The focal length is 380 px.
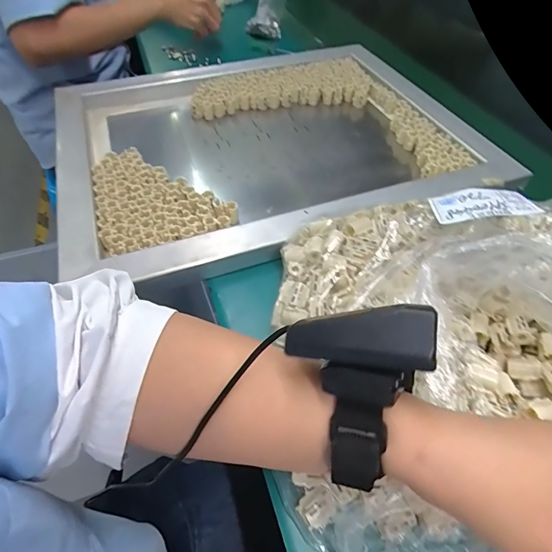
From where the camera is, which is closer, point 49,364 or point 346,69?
point 49,364

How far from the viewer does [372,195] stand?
1.336 ft

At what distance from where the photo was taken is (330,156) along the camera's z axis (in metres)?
0.484

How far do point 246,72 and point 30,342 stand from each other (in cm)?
52.6

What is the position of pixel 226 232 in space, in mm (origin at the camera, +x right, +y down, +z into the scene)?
(-49, -43, 372)

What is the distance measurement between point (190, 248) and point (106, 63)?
0.573 metres

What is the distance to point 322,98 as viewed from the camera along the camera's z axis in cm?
57.6

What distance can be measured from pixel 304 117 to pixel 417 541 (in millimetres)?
518

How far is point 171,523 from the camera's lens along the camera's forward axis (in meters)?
0.406

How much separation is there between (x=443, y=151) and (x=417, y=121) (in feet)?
0.241

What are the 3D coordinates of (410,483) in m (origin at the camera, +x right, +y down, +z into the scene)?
(0.061, 0.093, 0.169)

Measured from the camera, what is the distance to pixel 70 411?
0.207 meters

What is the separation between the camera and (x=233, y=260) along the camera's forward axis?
1.182 feet

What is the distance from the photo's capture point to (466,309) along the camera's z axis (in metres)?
0.313

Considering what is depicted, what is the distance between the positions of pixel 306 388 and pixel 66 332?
14.0cm

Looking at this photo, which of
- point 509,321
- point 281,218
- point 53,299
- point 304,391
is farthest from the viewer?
point 281,218

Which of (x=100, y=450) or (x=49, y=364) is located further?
(x=100, y=450)

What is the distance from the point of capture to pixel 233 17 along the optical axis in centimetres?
87.3

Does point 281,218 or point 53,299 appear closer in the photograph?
point 53,299

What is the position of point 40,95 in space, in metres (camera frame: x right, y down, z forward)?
(-0.430, -0.330, 0.687)

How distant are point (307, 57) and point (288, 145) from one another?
0.770 ft

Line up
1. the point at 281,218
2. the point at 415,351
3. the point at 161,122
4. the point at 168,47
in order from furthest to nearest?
the point at 168,47, the point at 161,122, the point at 281,218, the point at 415,351

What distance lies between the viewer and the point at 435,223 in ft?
1.043
